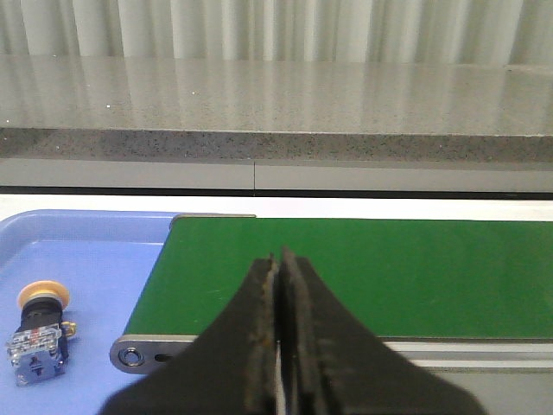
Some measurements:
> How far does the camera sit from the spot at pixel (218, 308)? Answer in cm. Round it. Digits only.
29
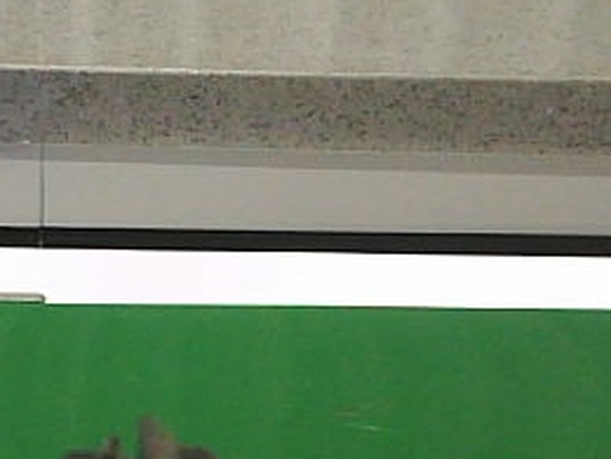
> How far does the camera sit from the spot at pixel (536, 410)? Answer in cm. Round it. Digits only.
35
